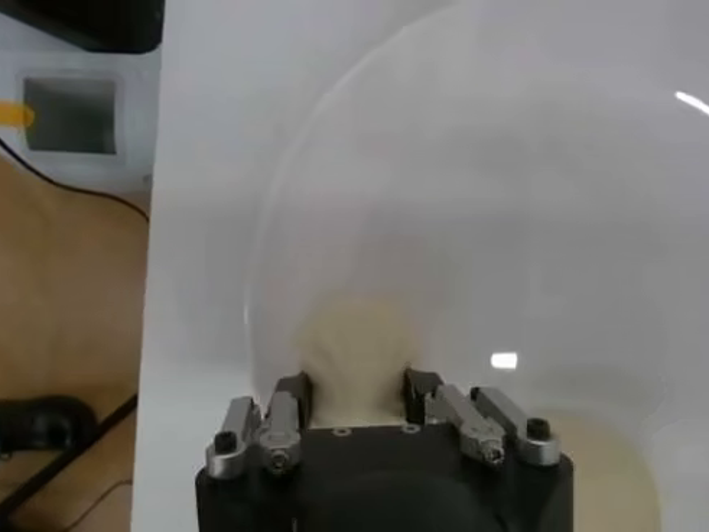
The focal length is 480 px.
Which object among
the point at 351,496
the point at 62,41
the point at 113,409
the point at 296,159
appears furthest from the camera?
the point at 113,409

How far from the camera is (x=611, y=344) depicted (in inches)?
9.84

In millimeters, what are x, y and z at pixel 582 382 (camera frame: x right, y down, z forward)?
(118, 61, 250)

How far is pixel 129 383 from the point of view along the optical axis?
3.174ft

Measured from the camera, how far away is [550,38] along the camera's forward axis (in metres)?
0.242

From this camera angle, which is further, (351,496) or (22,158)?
(22,158)

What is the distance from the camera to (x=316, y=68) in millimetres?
255

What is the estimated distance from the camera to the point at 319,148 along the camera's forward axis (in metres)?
0.241

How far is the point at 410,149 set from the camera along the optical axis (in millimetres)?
248

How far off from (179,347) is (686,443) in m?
0.270

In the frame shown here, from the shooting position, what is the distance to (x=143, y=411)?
25.3cm

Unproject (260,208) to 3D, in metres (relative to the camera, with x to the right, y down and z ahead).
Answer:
(-0.051, -0.030, 0.254)

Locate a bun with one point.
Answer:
(358,349)

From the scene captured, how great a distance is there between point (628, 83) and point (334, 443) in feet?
0.743

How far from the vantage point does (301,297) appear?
24.8cm

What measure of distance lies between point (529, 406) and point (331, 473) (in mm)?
144

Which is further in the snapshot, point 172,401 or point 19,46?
point 19,46

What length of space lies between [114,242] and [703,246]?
0.990 m
